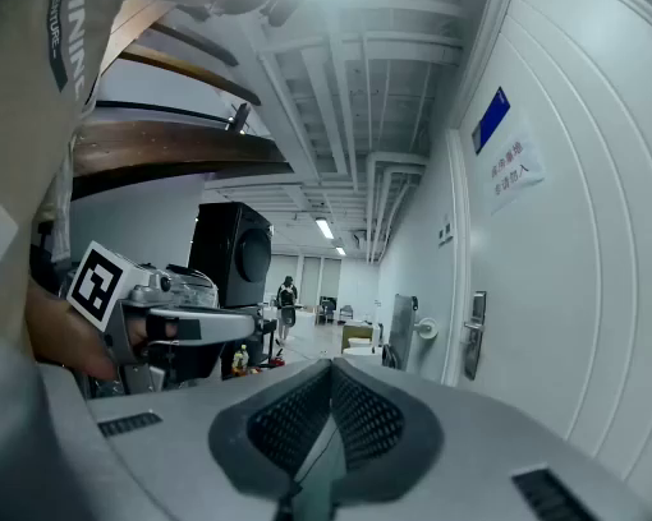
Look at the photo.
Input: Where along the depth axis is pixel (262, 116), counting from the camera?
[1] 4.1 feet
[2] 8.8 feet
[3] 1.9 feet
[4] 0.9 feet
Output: 1
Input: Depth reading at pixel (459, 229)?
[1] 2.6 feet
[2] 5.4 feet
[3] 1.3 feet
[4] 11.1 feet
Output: 1
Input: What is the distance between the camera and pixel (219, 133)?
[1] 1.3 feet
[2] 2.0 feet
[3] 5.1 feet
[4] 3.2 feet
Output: 4
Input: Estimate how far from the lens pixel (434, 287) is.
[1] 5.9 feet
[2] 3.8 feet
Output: 2
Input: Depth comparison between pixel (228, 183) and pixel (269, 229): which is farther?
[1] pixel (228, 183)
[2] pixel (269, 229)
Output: 1
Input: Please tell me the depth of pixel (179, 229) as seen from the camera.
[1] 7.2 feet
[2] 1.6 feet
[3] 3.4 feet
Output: 1
